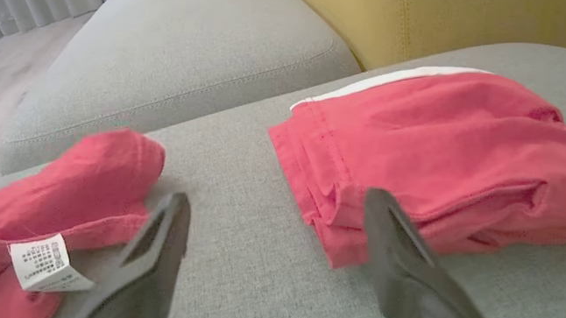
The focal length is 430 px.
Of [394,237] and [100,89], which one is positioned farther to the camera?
[100,89]

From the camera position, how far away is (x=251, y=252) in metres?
0.24

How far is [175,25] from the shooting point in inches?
30.14

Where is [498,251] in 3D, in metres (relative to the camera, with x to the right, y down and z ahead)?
(0.104, 0.045, 0.210)

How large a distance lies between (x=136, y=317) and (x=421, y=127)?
0.626 feet

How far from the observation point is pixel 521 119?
225 mm

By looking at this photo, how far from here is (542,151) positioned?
8.26 inches

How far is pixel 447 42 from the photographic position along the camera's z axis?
1.831 feet

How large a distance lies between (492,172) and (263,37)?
0.52 meters

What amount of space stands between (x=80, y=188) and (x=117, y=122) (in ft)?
1.20

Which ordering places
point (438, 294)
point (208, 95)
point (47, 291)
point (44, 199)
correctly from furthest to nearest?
point (208, 95) > point (44, 199) > point (47, 291) > point (438, 294)

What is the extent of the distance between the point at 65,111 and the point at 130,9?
53.3 centimetres

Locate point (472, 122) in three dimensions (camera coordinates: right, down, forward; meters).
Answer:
(0.098, -0.019, 0.226)

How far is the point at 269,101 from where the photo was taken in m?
0.44

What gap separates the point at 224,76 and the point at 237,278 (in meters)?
0.43

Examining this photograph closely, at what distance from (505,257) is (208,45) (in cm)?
55.4

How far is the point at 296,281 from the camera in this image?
215mm

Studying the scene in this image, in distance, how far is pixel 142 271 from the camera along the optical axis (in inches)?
3.18

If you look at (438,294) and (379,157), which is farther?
(379,157)

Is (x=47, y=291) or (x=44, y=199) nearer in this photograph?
(x=47, y=291)

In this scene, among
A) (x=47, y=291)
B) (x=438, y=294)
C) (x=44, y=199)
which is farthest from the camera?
(x=44, y=199)

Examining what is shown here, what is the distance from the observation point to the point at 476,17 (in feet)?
1.78

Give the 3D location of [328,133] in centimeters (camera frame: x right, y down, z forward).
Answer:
(2.5, -1.4, 24.1)
